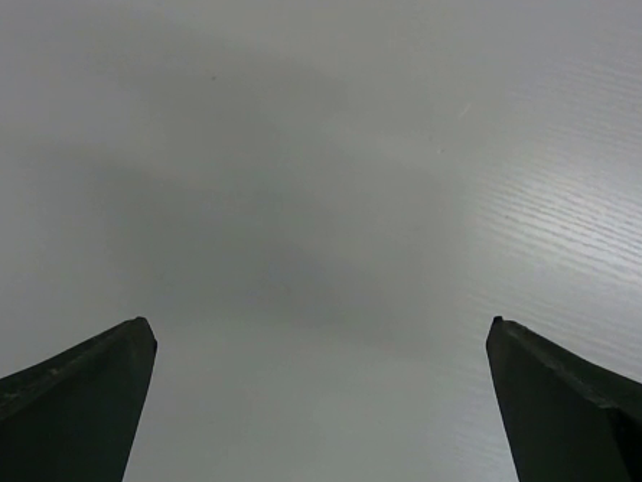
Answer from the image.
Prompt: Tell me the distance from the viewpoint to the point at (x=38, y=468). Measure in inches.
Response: 3.7

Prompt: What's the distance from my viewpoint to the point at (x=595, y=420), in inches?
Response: 3.3

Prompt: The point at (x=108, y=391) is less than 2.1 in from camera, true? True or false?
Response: false

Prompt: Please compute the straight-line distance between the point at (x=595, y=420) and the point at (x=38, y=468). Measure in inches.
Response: 3.5

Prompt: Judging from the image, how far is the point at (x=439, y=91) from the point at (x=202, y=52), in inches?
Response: 4.7

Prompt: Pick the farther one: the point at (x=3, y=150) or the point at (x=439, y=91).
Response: point at (x=3, y=150)

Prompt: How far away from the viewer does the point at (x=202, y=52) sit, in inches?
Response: 11.3

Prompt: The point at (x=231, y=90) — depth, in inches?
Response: 11.2

